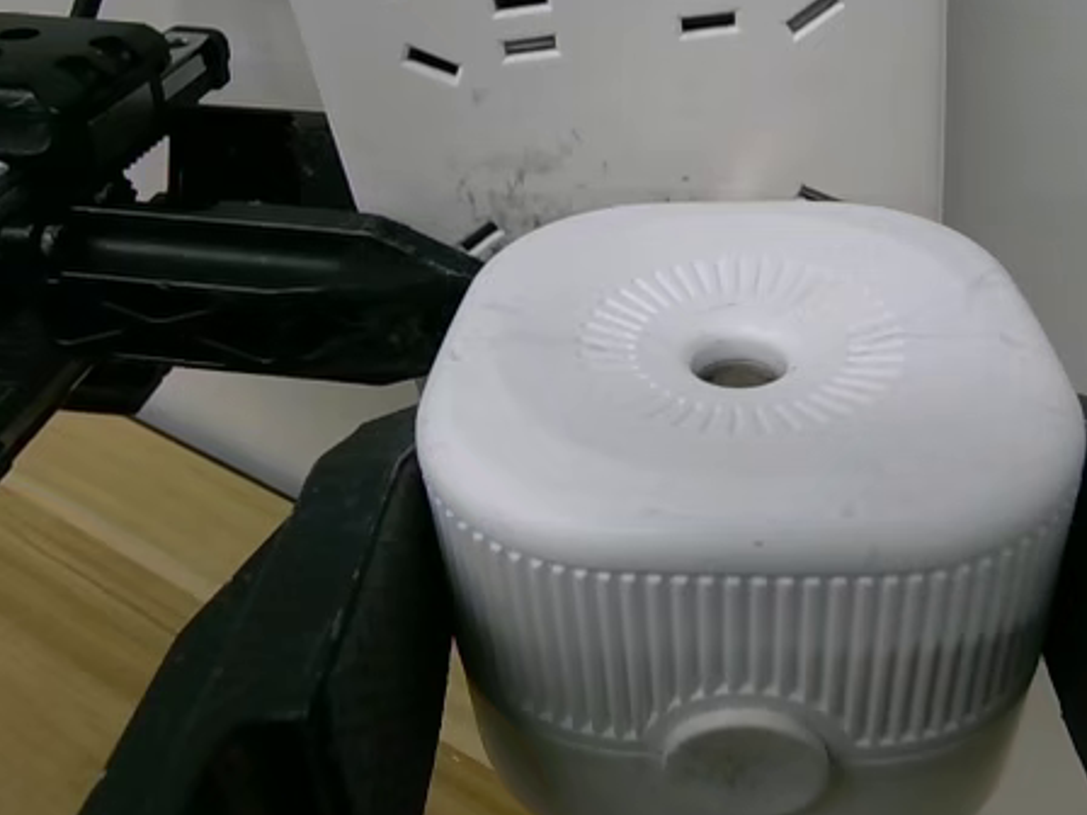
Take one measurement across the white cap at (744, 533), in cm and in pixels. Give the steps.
Physical size: about 4.9 cm
Edge pixels: (440, 533), (1063, 533)
Size in the image = 1063 - 440 = 623 px
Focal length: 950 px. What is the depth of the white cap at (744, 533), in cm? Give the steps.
Depth = focal length * physical size / size in the image = 950 * 4.9 / 623 = 7.5 cm
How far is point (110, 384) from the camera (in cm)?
14.9
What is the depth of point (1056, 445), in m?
0.073
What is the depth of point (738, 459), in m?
0.071
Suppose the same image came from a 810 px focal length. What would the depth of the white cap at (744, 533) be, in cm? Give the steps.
Depth = focal length * physical size / size in the image = 810 * 4.9 / 623 = 6.4 cm
